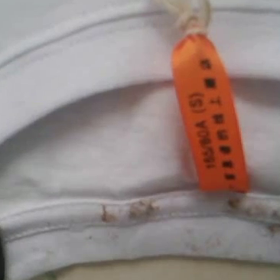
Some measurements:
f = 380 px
The horizontal and vertical correction to target the orange neck tag at pixel (209, 116) is 1.5 centimeters right and 4.6 centimeters up.
Right now, the collar at pixel (129, 223) is 1.2 centimeters from the gripper tips.
